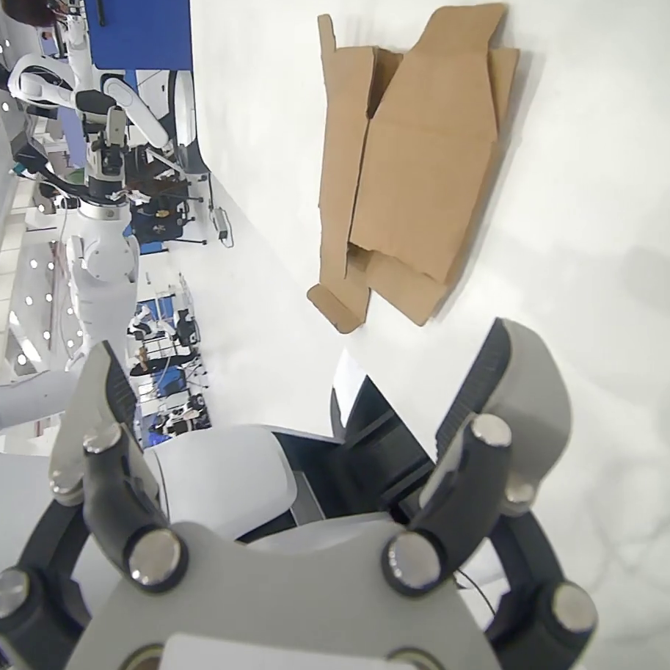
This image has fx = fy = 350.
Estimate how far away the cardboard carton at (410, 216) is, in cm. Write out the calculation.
Real span ~ 16.3 cm
Edge pixels: (407, 316), (418, 41)
Span in pixels = sqrt((418 - 407)**2 + (316 - 41)**2) = 275 px
Depth = focal length * real span / span in pixels = 350 * 16.3 / 275 = 20.7 cm
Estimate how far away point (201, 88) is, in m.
0.604
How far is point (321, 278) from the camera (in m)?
0.356
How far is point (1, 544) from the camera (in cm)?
34.5
